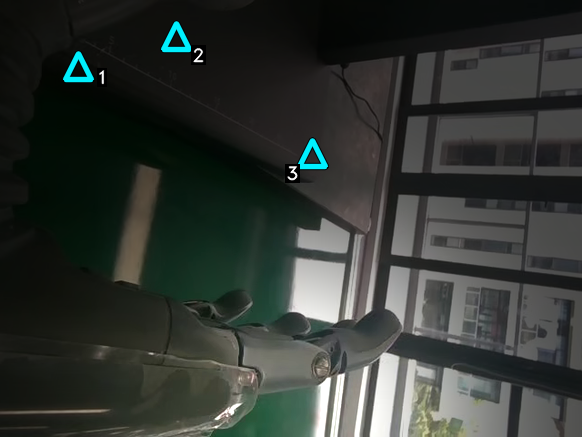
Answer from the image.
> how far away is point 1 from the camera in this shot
0.221 meters
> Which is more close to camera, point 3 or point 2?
point 2
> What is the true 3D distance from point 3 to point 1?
0.273 meters
